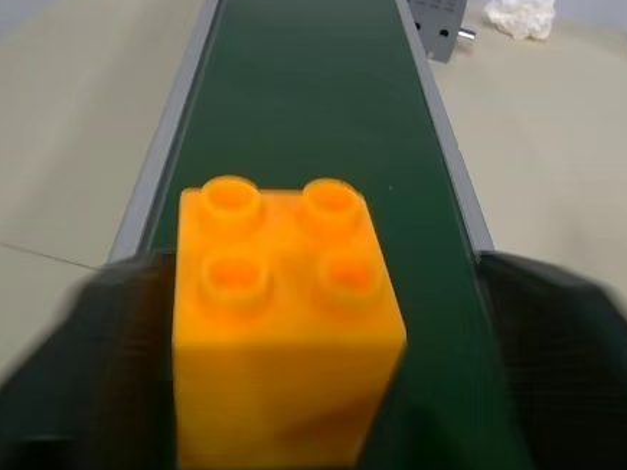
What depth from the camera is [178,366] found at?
0.08m

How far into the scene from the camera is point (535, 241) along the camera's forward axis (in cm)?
27.6

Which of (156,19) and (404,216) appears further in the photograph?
(156,19)

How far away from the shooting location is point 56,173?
0.27 m

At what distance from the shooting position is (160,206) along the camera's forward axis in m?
0.13

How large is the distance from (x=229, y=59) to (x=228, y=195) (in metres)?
0.11

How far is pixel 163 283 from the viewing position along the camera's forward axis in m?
0.09

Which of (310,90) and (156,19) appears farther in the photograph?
(156,19)

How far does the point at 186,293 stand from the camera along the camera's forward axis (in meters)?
0.08

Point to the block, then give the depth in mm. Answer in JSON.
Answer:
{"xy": [286, 322], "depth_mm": 78}

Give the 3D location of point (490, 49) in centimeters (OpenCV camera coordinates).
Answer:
(13.8, -14.5, 44.9)

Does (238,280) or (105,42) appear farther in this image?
(105,42)

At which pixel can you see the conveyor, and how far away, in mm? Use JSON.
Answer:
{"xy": [310, 77], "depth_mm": 189}

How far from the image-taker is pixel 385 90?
0.19 metres

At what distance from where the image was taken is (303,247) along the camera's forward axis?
8.9 centimetres

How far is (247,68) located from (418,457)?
136 millimetres

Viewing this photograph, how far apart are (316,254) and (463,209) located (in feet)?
0.23

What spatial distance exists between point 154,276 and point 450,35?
0.38 metres

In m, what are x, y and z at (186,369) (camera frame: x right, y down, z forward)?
(-0.017, 0.018, 0.077)
